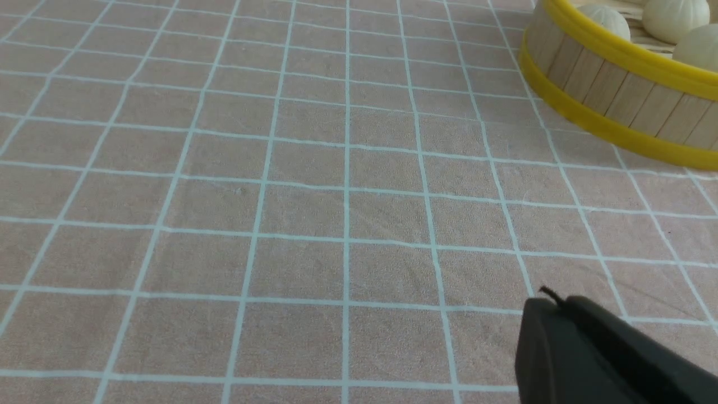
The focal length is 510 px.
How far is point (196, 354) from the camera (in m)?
0.21
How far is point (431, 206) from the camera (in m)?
0.30
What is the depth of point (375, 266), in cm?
26.2
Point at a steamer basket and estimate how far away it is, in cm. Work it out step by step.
Location: (606, 84)
Edges: (602, 138), (645, 49)
Apparent span = √((645 - 602)² + (138 - 49)²) = 99 px
Actual span ≈ 6.7 cm
Distance from the camera = focal length · actual span / apparent span = 510 · 6.7 / 99 = 34.5 cm
